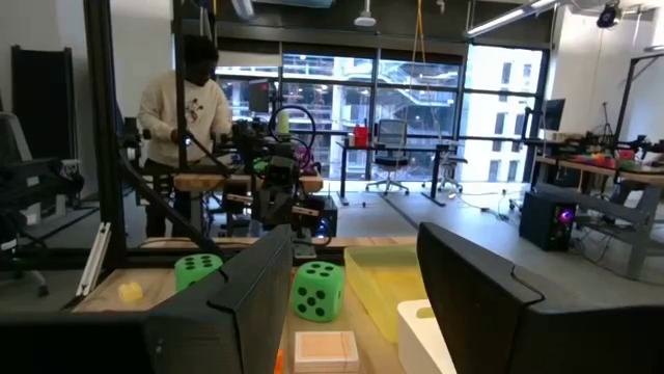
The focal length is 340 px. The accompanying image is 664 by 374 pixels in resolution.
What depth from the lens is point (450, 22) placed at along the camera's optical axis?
4.45m

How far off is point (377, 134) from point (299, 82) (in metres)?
1.23

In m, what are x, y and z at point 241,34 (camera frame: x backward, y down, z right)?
(-4.228, -1.881, -1.126)

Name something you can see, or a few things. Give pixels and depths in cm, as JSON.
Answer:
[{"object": "person", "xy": [192, 114], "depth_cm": 173.0}]

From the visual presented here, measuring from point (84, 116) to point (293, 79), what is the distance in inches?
92.01

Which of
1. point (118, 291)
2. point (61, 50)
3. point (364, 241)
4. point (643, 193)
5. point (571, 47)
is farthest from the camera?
point (571, 47)

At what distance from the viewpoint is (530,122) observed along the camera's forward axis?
463.6 cm

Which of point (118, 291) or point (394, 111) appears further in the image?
point (394, 111)

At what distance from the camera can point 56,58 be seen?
118.68 inches

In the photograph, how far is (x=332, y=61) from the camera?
14.476 feet

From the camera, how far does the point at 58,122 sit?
10.026 ft

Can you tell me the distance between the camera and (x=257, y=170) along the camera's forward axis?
2.146ft

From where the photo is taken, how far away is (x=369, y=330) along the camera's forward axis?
56.2 cm

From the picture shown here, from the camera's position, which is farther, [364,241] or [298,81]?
[298,81]

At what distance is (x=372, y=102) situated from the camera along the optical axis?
14.906 ft

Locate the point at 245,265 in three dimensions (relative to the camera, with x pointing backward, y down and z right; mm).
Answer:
(-76, 18, -19)

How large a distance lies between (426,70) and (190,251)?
4.43 m

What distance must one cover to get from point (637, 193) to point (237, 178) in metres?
3.52
